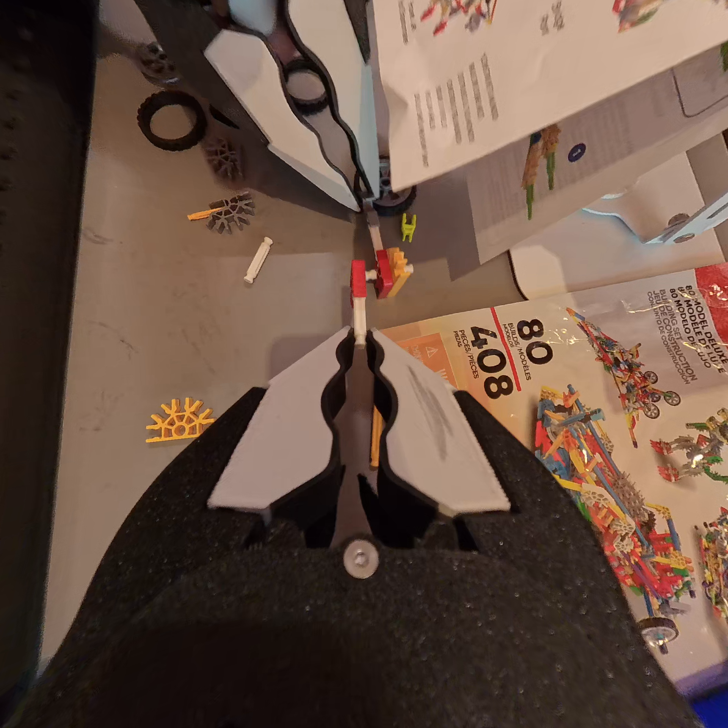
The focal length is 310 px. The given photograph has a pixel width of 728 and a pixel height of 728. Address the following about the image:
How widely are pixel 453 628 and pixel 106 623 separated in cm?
5.2

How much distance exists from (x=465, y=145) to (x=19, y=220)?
0.249 m

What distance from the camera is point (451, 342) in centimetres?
19.7

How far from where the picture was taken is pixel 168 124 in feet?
0.724

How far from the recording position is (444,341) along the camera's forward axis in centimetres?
19.7

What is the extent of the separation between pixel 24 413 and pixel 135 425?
0.169 ft

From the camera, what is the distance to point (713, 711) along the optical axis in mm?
169

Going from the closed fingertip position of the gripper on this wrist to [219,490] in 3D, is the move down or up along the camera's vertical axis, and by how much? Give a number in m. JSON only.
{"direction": "down", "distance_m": 0.042}

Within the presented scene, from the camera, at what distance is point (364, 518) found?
0.601 ft

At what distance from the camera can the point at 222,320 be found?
199 millimetres

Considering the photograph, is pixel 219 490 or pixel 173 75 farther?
pixel 173 75

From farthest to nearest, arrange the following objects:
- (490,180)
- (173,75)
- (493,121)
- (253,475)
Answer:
(173,75) → (490,180) → (493,121) → (253,475)

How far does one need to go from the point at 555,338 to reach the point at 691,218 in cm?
10.5

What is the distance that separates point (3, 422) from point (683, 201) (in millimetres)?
469

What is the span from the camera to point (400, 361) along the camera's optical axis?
110mm

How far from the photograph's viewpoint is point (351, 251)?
0.215 metres

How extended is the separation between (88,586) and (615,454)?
319 millimetres

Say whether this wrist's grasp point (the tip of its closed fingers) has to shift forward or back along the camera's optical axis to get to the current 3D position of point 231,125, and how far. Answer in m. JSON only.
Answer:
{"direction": "forward", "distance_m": 0.070}

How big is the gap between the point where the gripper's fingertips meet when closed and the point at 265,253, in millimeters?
104

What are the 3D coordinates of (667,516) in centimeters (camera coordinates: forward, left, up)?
(18.9, -18.8, -9.5)

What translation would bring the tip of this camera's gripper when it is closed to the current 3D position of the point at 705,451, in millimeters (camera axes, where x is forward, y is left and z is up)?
(46, -221, -72)

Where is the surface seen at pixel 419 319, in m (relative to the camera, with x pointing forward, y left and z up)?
(0.209, -0.038, 0.031)

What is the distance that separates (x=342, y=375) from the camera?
0.102m

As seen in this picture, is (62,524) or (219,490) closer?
(219,490)

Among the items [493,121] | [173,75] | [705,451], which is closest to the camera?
[493,121]

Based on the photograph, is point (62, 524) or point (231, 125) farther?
point (231, 125)

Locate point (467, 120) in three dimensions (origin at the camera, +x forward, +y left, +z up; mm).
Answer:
(95, -32, 76)
